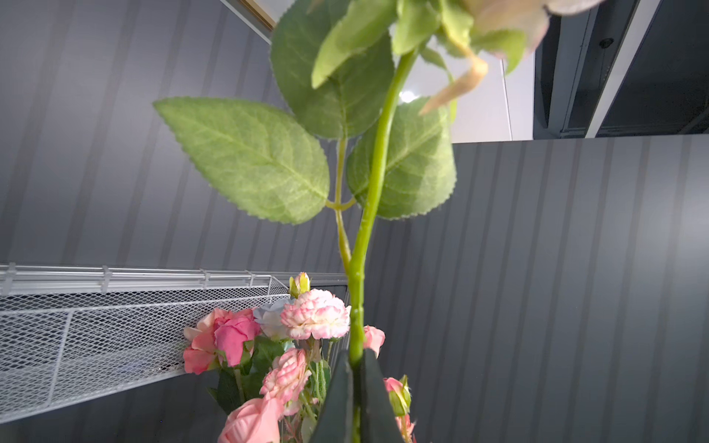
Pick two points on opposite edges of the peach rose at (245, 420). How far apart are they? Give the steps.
Actual span ~ 4.5 cm
Edge pixels: (226, 420), (277, 420)
Apparent span = 277 - 226 = 51 px
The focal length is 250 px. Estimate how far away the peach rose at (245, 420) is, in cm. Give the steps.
Depth = focal length * actual span / apparent span = 250 * 4.5 / 51 = 22.1 cm
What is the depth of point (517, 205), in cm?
66.8
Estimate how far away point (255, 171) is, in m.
0.07
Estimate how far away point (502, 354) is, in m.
0.64
